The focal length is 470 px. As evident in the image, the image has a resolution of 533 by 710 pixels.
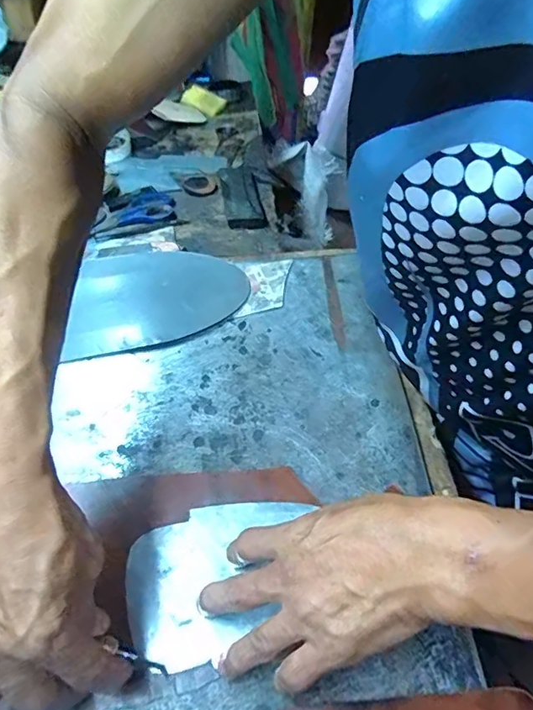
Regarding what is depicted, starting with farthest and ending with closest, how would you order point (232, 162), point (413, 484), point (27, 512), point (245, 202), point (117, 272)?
1. point (232, 162)
2. point (245, 202)
3. point (117, 272)
4. point (413, 484)
5. point (27, 512)

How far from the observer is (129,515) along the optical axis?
0.371 metres

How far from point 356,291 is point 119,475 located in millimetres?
301

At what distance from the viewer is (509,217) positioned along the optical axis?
0.205 metres

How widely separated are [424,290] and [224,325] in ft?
0.763

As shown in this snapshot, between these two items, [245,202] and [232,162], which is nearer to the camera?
[245,202]

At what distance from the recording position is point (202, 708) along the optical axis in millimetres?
300

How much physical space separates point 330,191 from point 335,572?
0.951 metres

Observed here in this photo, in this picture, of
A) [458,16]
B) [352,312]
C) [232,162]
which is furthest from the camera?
[232,162]

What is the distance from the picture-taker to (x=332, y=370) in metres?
0.456

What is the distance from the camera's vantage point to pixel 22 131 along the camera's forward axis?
26.4 centimetres

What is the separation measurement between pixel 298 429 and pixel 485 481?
7.76 inches

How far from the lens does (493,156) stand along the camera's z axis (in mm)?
196

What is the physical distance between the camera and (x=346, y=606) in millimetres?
257

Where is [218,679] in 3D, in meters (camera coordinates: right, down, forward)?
(-0.031, 0.201, 0.308)

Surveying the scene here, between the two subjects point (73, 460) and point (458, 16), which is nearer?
point (458, 16)

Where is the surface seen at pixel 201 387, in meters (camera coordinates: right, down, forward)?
(-0.063, 0.030, 0.450)

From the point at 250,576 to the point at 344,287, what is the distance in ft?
1.054

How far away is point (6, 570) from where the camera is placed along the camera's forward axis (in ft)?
0.765

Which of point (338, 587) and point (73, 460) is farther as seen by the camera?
point (73, 460)

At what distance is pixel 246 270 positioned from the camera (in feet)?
1.788

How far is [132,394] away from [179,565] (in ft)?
0.535

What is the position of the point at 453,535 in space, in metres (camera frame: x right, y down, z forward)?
(0.089, 0.086, 0.236)
